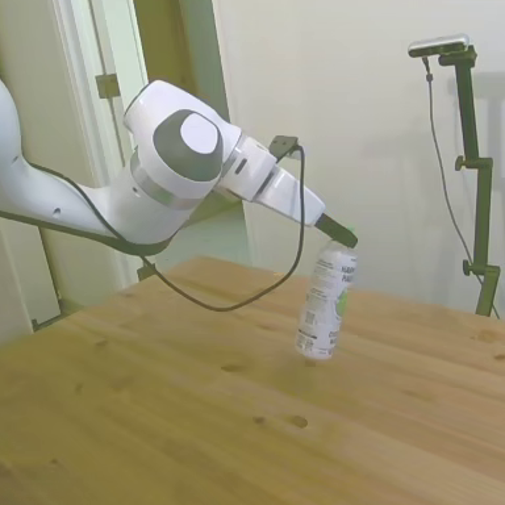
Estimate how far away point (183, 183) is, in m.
0.56
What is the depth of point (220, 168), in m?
0.59
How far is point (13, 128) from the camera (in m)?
0.46
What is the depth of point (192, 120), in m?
0.59
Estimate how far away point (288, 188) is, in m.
0.62
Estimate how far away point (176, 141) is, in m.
0.56
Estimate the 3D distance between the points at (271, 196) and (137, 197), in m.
0.16
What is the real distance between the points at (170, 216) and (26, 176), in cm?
15.6
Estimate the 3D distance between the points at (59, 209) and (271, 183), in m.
0.24
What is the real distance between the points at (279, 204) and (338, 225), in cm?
13.4
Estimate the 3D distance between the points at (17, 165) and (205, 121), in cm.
21.5
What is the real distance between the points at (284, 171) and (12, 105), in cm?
29.9
